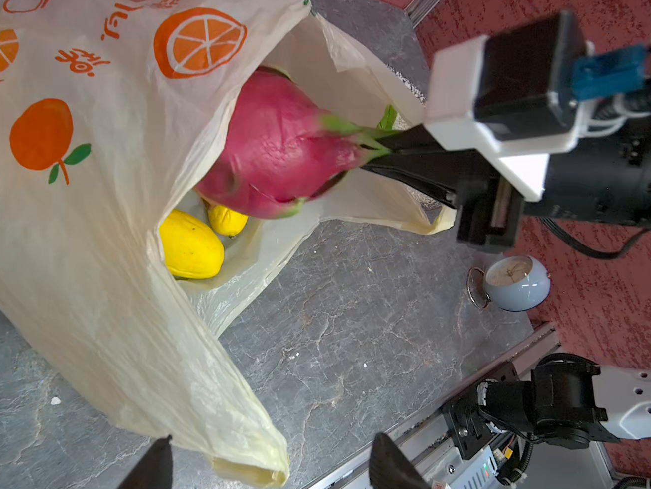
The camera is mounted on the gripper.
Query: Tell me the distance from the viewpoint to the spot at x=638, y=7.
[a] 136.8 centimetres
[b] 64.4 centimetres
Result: b
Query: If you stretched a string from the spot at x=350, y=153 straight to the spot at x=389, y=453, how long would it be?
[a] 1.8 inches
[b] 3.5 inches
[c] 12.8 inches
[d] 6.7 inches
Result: d
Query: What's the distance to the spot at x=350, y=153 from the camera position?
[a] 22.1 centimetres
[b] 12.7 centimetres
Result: a
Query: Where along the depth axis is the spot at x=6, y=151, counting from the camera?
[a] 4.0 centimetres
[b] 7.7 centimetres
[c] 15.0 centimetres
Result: c
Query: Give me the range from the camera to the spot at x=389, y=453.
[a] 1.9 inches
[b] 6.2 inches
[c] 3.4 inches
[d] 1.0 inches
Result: c
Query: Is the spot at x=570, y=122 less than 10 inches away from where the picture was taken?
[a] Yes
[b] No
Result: a
